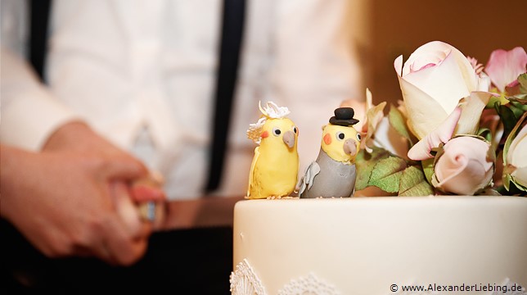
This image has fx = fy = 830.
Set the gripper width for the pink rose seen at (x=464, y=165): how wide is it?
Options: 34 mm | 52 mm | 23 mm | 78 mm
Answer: 34 mm
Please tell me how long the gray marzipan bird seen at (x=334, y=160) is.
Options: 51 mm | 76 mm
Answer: 51 mm
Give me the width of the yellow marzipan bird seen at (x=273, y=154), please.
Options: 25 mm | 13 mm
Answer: 25 mm
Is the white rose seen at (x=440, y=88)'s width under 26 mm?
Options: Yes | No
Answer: No
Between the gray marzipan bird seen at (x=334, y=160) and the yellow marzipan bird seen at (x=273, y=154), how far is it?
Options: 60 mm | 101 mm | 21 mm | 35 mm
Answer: 35 mm
